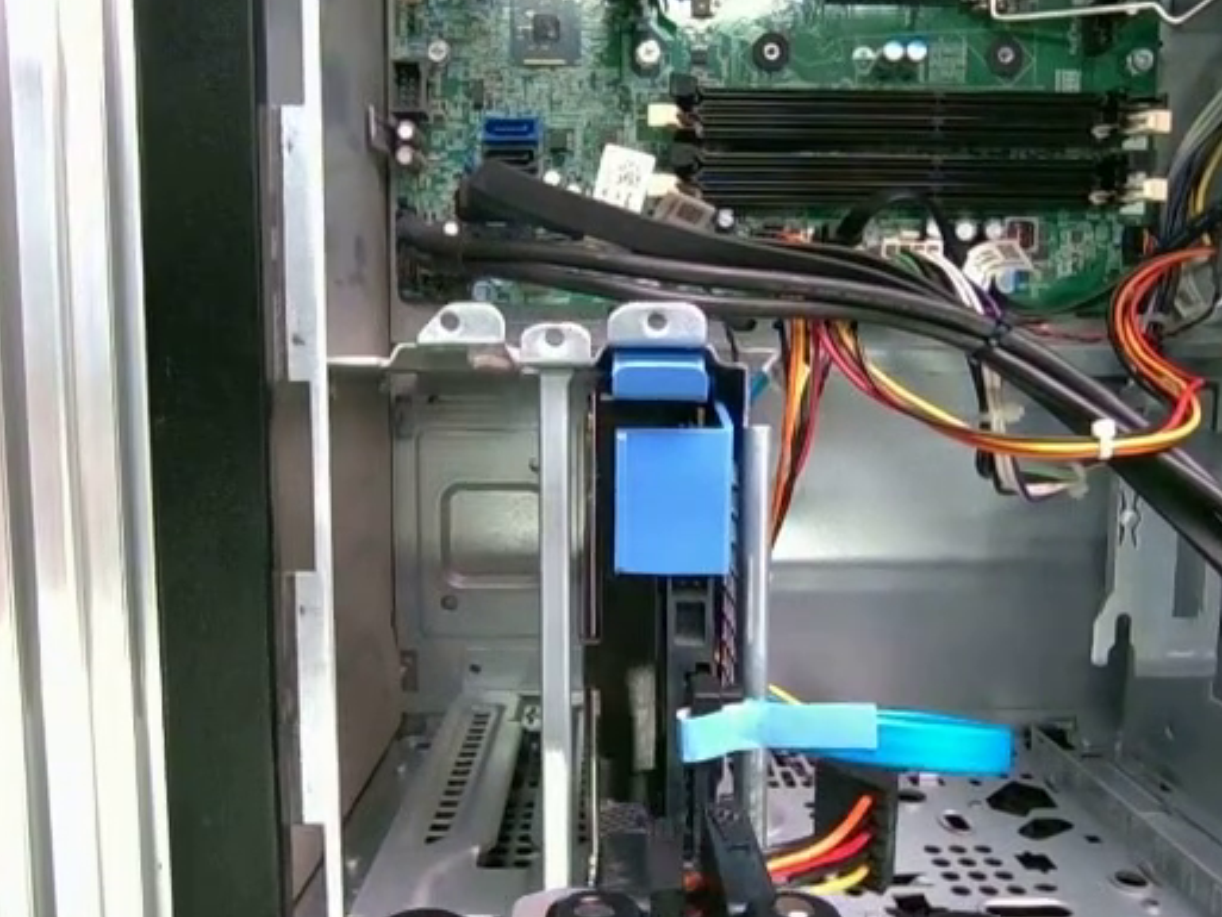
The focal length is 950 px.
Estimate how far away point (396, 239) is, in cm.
29.5
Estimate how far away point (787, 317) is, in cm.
24.1
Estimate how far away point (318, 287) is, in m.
0.154
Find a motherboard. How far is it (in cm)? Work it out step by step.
Position in the image: (787, 53)
Edges: (394, 9), (1126, 109)
Span in the image = sqrt((1126 - 394)^2 + (109 - 9)^2) = 739 px
Actual span: about 23.0 cm
Distance = focal length * actual span / span in the image = 950 * 23.0 / 739 = 29.6 cm
